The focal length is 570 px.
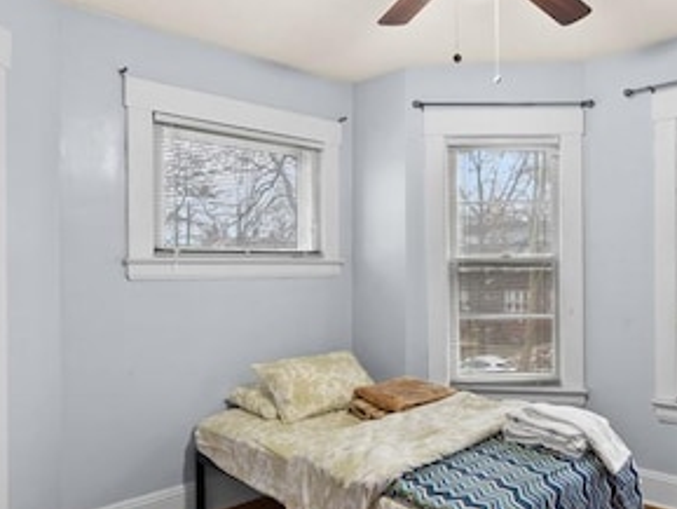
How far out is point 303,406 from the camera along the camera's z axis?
120 inches

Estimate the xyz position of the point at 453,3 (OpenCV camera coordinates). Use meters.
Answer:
(0.57, -1.19, 2.67)

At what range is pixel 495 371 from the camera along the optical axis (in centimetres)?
339

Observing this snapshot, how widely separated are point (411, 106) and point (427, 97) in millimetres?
117

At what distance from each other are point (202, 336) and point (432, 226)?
1443mm

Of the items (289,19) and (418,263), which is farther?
(418,263)

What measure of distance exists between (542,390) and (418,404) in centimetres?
89

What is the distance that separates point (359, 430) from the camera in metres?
2.62

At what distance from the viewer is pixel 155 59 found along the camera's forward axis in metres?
3.25

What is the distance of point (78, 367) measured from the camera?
3044 millimetres

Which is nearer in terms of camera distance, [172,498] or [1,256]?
[1,256]

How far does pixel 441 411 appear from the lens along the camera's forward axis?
2777 mm

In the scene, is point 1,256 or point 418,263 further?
point 418,263

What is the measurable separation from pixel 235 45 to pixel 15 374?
1.95 metres

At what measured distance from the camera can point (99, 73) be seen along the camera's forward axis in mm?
3109

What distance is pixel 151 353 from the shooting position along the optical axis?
127 inches

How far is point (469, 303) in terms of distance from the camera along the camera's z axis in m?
3.47

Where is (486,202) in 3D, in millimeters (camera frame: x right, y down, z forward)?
(947, -319, 3439)

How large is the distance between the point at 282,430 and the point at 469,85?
7.31ft

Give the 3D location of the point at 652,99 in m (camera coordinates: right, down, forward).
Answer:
(1.75, -0.86, 2.87)

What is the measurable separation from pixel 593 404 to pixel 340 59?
255cm
